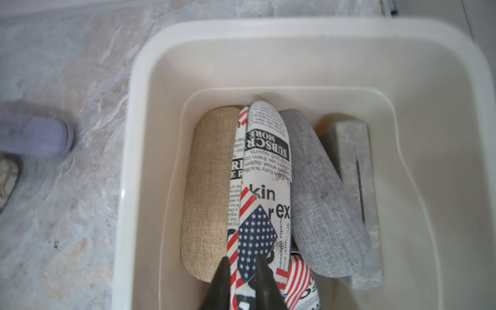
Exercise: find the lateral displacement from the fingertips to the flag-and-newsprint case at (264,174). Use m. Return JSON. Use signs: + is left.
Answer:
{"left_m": -0.016}
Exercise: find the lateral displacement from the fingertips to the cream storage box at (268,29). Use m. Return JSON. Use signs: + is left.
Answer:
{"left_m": -0.018}
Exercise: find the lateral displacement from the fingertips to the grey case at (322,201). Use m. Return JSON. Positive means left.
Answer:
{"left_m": -0.075}
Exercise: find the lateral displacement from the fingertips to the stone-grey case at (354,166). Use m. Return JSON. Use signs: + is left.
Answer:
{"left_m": -0.120}
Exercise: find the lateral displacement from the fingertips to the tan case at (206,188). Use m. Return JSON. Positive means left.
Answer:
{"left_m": 0.033}
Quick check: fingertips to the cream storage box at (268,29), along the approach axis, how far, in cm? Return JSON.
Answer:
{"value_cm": 8.5}
